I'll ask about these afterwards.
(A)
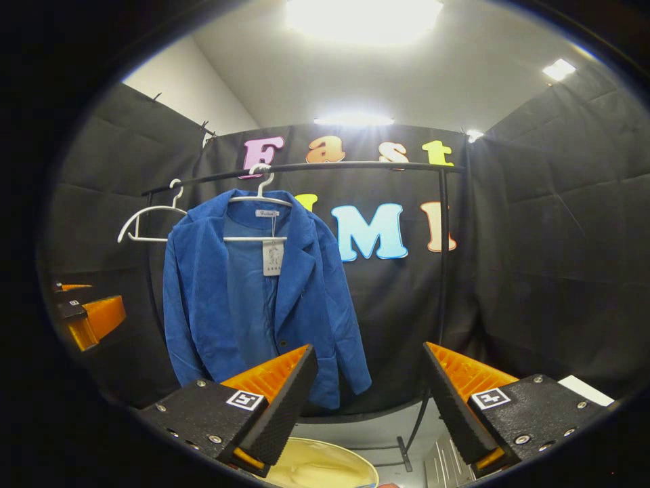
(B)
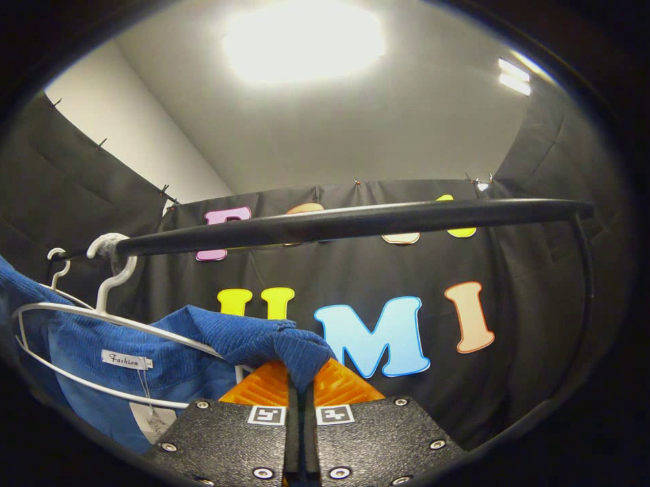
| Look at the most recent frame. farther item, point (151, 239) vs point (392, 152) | Point (392, 152) |
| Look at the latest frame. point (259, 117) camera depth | 168 cm |
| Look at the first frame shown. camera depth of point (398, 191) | 101 cm |
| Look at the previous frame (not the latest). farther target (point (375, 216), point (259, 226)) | Point (375, 216) |
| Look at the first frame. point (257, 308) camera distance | 47 cm |
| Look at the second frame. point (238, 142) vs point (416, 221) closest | Point (416, 221) |
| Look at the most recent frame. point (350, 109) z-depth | 162 cm |
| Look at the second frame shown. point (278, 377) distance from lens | 9 cm |
